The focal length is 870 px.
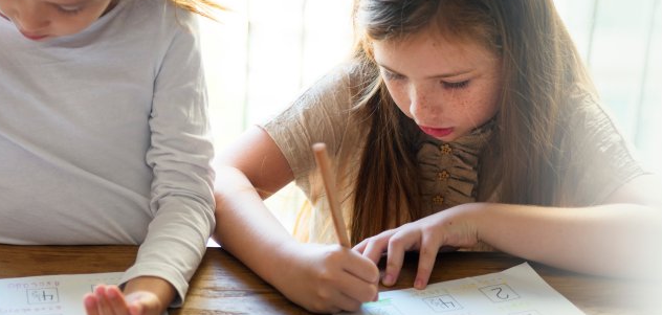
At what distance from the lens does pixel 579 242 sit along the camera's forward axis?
3.12 ft

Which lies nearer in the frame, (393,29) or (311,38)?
(393,29)

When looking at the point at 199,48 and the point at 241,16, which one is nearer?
the point at 199,48

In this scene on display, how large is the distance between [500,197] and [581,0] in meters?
0.83

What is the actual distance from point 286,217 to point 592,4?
0.80 m

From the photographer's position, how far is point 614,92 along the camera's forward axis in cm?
191

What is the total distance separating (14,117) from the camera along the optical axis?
36.8 inches

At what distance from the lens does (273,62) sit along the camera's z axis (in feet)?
5.87

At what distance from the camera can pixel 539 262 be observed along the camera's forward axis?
0.97 meters

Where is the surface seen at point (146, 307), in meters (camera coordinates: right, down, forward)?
(-0.15, 0.13, 0.74)

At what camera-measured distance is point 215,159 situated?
112cm

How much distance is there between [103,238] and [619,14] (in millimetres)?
1298

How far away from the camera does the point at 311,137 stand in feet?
3.78

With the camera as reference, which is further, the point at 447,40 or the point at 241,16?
the point at 241,16

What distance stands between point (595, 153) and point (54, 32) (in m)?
0.65

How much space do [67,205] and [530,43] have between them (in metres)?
0.56

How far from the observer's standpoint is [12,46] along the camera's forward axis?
920 millimetres

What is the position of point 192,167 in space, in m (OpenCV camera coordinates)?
(-0.15, 0.01, 0.94)

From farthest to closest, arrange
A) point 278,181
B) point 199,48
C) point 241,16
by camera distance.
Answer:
point 241,16 → point 278,181 → point 199,48

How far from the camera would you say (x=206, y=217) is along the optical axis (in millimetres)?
934

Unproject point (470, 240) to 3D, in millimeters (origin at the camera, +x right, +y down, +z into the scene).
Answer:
(157, 93, 972)

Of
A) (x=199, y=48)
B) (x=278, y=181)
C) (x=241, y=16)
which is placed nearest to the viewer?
(x=199, y=48)

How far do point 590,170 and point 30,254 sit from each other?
26.2 inches
